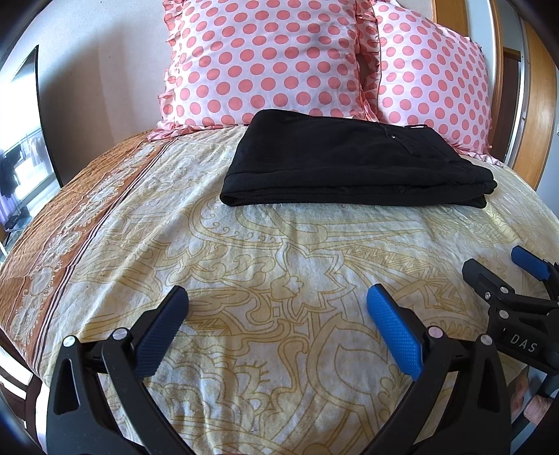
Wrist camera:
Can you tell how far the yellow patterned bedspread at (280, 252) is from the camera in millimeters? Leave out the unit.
143
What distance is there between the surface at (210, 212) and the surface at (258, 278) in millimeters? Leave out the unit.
82
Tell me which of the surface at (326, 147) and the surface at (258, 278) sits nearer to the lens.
surface at (258, 278)
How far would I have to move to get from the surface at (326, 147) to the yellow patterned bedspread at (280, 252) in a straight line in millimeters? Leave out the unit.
159
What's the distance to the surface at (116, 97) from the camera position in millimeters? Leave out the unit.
429
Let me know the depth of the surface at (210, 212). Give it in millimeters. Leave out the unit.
178
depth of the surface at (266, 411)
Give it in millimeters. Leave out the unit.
69
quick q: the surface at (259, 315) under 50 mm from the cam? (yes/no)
no
